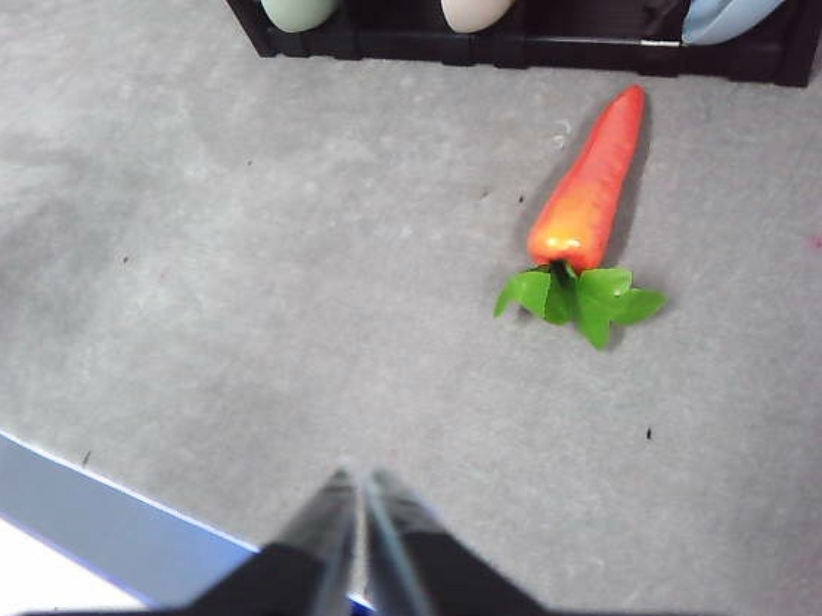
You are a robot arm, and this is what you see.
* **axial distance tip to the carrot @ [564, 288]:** 9.1 in
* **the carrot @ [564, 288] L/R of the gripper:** Right
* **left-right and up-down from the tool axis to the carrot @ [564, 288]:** 4.3 in right, 1.0 in down
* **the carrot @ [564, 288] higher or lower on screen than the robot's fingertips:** Higher
